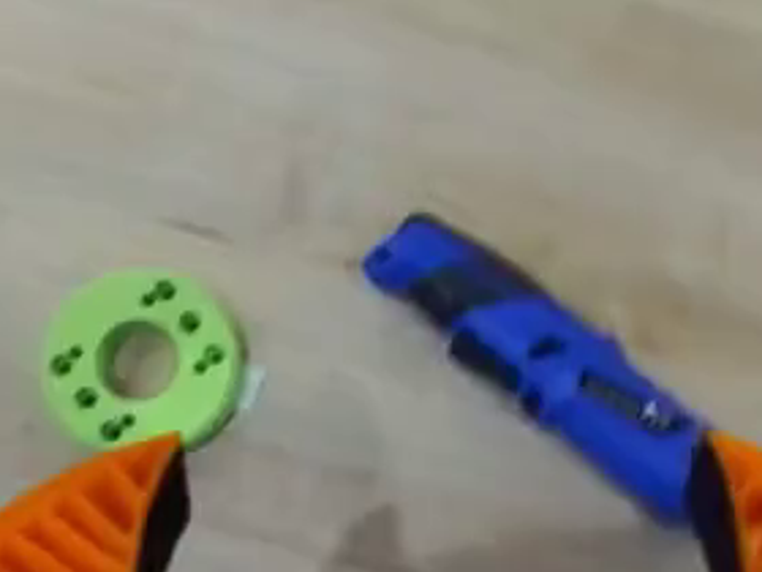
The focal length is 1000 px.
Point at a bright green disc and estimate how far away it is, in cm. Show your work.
Pixel: (140, 298)
Edges: (45, 361), (243, 355)
Apparent span = √((243 - 45)² + (361 - 355)²) = 198 px
Real span ≈ 9.1 cm
Distance from the camera = focal length × real span / apparent span = 1000 × 9.1 / 198 = 46.0 cm
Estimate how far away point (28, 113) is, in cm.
49.0
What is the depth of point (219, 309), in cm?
45.5
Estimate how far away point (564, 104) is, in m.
0.50
